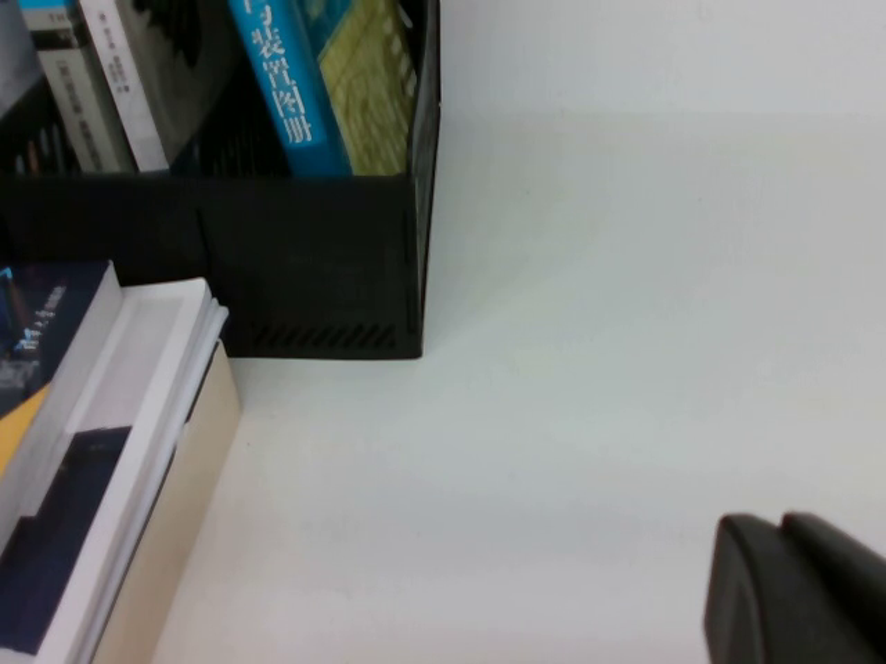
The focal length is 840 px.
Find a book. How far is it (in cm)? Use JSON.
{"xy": [72, 68], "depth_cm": 35.6}
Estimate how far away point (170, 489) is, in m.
0.28
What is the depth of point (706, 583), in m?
0.29
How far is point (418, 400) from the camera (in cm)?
35.4
